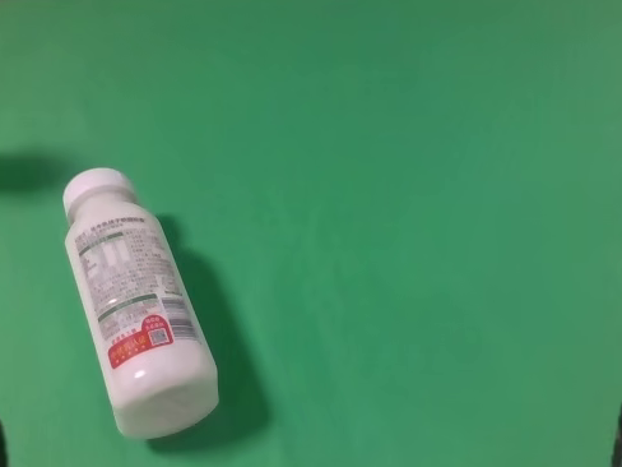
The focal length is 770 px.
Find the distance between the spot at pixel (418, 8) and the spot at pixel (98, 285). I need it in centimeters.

36.9 centimeters

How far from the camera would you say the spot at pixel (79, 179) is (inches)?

17.2 inches

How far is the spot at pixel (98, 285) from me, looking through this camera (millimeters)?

377 millimeters

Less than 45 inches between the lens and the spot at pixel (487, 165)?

yes

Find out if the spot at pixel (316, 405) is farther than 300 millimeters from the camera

yes

